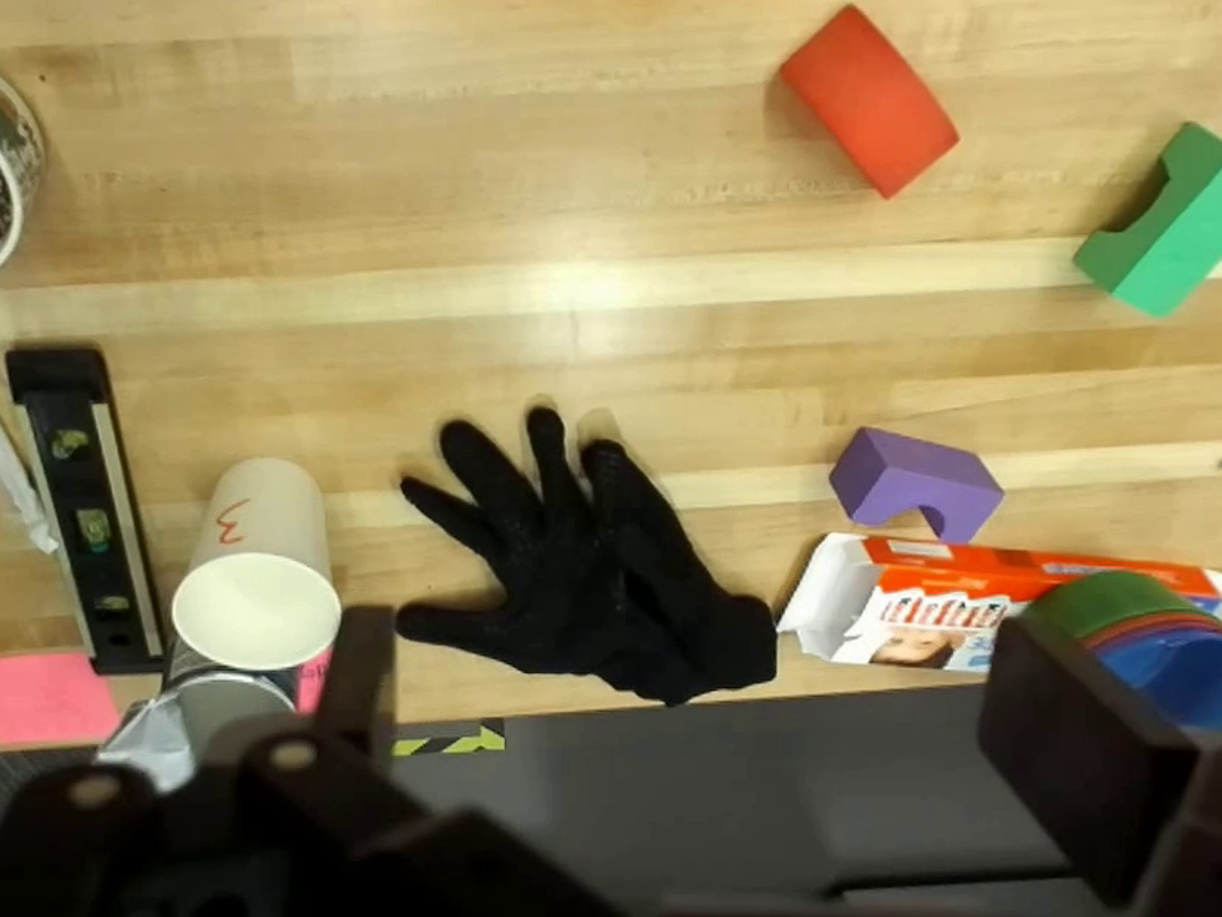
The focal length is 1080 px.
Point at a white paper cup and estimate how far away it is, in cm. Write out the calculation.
Position in the image: (270, 519)
Opposite edges: (234, 668), (307, 473)
Size in the image = √((307 − 234)² + (668 − 473)²) = 208 px
Actual size ≈ 10.7 cm
Depth = focal length × actual size ÷ size in the image = 1080 × 10.7 ÷ 208 = 55.6 cm
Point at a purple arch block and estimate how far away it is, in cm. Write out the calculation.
Position in the image: (917, 476)
Opposite edges: (832, 468), (996, 509)
Size in the image = √((996 − 832)² + (509 − 468)²) = 169 px
Actual size ≈ 8.9 cm
Depth = focal length × actual size ÷ size in the image = 1080 × 8.9 ÷ 169 = 56.9 cm
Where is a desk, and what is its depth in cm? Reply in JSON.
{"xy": [437, 325], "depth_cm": 52.7}
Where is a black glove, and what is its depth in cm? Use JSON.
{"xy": [570, 576], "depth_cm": 59.4}
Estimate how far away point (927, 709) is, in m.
2.477
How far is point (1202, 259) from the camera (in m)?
0.496
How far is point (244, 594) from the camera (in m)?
0.512
